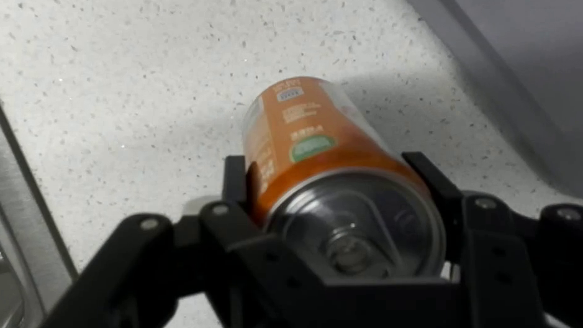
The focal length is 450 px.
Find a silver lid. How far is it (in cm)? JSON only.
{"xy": [354, 220], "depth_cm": 13.1}
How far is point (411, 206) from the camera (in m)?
0.132
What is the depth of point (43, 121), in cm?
28.8
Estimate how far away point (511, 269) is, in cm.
8.8
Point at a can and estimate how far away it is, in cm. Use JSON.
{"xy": [340, 197], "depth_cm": 13.1}
